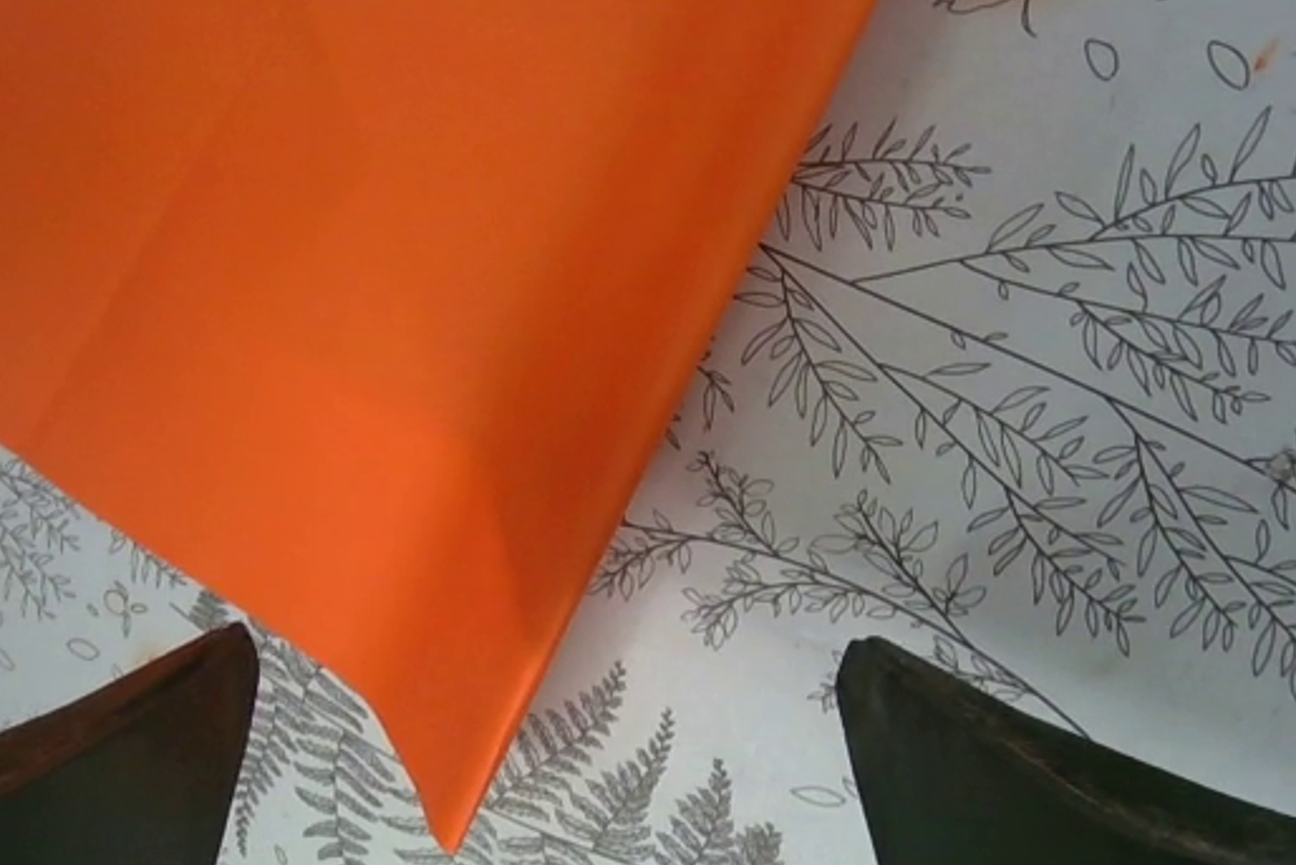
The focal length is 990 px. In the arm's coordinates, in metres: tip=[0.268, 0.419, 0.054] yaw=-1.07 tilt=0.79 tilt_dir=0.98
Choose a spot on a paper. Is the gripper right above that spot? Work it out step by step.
Paper: pixel (326, 261)
Where the gripper would land: (635, 597)
Error right in the image ≈ -0.064 m
Error up in the image ≈ 0.062 m
Image right, in the arm's axes = (cos(yaw), sin(yaw)) = (cos(-1.07), sin(-1.07)) = (0.480, -0.877)
Image up, in the arm's axes = (-sin(yaw), cos(yaw)) = (0.877, 0.480)
Move = error right × image right + error up × image up = -0.064 × (0.480, -0.877) + 0.062 × (0.877, 0.480) = (0.024, 0.086) m
New position = tip + move = (0.268, 0.419) + (0.024, 0.086) = (0.292, 0.505) m
Length of the move = √(0.024² + 0.086²) = 0.089 m
Lined up (within 0.02 m)? 0.089 ≥ 0.02, so no
